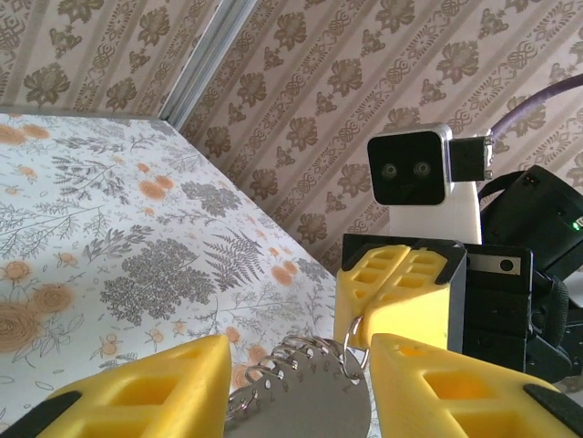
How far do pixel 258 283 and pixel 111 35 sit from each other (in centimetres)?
44.4

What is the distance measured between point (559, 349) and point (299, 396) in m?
0.247

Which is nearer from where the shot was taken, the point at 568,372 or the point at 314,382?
the point at 314,382

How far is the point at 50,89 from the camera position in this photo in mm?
527

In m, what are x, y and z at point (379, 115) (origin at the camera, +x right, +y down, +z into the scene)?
(0.159, -0.194, 0.663)

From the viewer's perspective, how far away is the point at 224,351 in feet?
0.269

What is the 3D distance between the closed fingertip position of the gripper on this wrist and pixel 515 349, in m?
0.133

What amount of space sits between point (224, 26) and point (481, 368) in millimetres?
778

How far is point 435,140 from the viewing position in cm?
18.3

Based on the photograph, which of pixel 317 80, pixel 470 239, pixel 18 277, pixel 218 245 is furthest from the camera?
pixel 317 80

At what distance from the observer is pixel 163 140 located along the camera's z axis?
67.0 centimetres

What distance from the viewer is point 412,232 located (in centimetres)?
20.6

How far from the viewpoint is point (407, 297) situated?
134 millimetres

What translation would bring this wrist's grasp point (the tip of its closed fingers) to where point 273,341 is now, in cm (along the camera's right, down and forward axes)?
(-2.8, 12.1, 35.7)

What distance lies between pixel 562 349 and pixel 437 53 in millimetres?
521

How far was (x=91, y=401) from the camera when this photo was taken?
6.1cm

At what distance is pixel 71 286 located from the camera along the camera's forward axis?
332 mm

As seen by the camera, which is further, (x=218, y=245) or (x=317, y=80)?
(x=317, y=80)

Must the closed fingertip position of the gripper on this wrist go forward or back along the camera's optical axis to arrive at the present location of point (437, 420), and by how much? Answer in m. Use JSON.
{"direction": "back", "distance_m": 0.039}

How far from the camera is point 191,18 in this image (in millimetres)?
654

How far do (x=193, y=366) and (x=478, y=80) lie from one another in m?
0.677

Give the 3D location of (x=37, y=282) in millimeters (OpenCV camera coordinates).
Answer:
(-230, 56, 314)

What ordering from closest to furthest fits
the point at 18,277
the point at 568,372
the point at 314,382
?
the point at 314,382 < the point at 568,372 < the point at 18,277

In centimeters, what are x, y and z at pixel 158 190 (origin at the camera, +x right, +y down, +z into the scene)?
(-20.8, -4.4, 53.8)

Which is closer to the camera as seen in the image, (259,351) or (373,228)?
(259,351)

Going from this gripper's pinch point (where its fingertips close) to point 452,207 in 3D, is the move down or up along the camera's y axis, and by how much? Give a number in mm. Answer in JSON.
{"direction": "up", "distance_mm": 41}

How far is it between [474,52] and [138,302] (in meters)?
0.632
